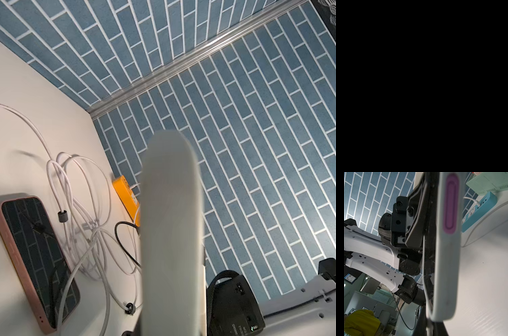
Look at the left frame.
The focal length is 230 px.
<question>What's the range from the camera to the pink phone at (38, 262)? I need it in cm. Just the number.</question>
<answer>26.2</answer>
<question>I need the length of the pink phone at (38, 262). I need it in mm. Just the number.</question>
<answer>129</answer>
